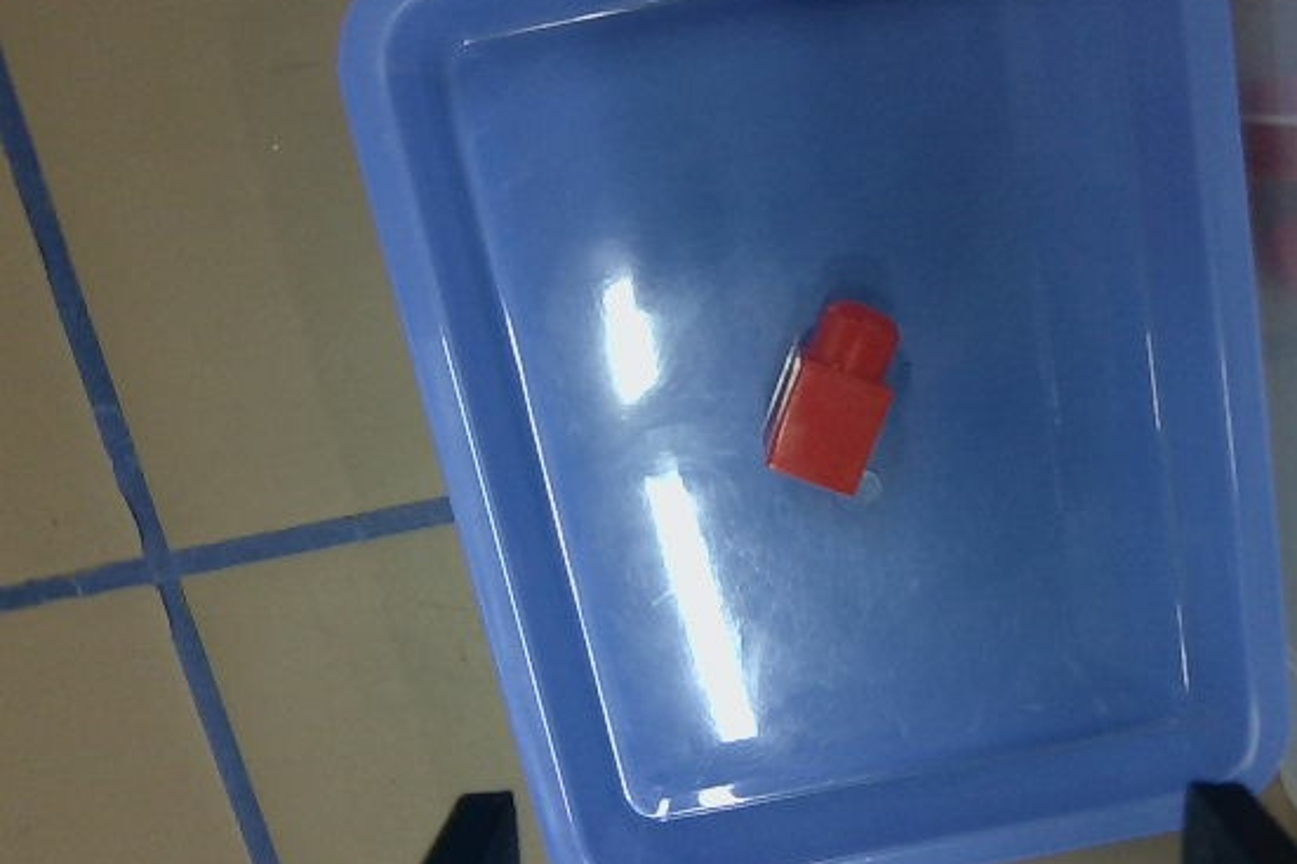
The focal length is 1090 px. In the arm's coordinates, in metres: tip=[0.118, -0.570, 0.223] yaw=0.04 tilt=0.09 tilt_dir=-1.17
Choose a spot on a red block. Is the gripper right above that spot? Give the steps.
Red block: pixel (834, 399)
Going straight down, the gripper lands at: (783, 485)
Gap right in the picture ≈ 0.017 m
Gap up in the picture ≈ 0.027 m
Picture right, in the arm's axes = (cos(yaw), sin(yaw)) = (cos(0.04), sin(0.04)) = (0.999, 0.040)
Picture up, in the arm's axes = (-sin(yaw), cos(yaw)) = (-0.040, 0.999)
Move = gap right * picture right + gap up * picture up = 0.017 * (0.999, 0.040) + 0.027 * (-0.040, 0.999) = (0.016, 0.028) m
New position = tip + move = (0.118, -0.570) + (0.016, 0.028) = (0.134, -0.542) m
Distance to move = sqrt(0.016^2 + 0.028^2) = 0.032 m
Lined up (within 0.02 m)? 0.032 >= 0.02, so no
